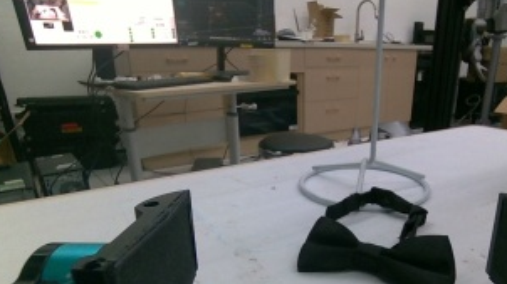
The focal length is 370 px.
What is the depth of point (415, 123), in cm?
354.0
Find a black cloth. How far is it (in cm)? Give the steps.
Position in the image: (413, 264)
Opposite edges: (316, 224), (452, 256)
Span in the image = √((452 - 316)² + (256 - 224)²) = 140 px
Real span ≈ 9.2 cm
Distance from the camera = focal length · real span / span in the image = 370 · 9.2 / 140 = 24.3 cm
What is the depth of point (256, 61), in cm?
170.9
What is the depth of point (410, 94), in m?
3.420
